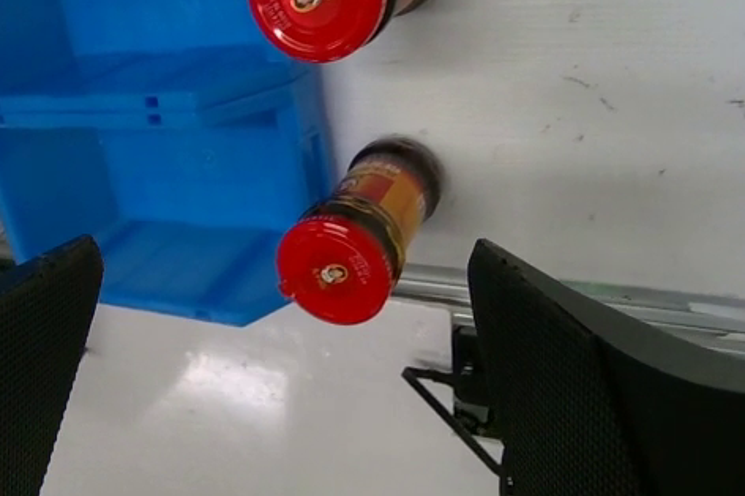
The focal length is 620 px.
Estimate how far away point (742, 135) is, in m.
0.35
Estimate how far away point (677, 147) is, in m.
0.36
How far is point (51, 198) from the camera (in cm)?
50.4
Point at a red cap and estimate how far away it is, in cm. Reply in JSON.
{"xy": [332, 264], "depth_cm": 33.2}
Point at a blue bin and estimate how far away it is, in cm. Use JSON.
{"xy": [139, 122], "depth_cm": 37.8}
